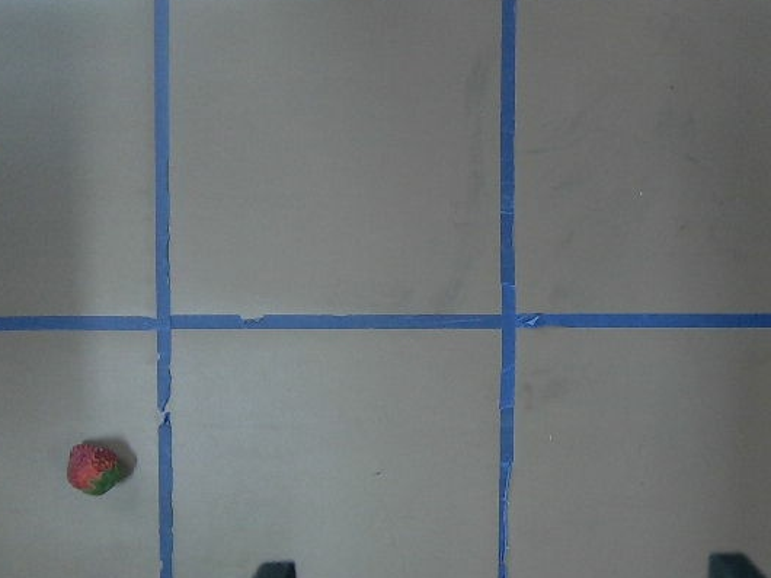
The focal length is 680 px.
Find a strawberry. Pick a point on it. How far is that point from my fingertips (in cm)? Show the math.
Where the fingertips would meet: at (498, 573), depth ≈ 16.0 cm
Strawberry: at (93, 469), depth ≈ 45.3 cm
Forward = object depth - fingertip depth = 45.3 - 16.0 = 29.3 cm
Right of the fingertips ≈ -24.9 cm
Down from the fingertips ≈ 3.6 cm
Distance = sqrt(forward^2 + right^2 + down^2) = sqrt(29.3^2 + (-24.9)^2 + 3.6^2) = 38.6 cm
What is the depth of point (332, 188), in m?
0.472
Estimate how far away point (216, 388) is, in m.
0.478
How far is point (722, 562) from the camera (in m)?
0.141
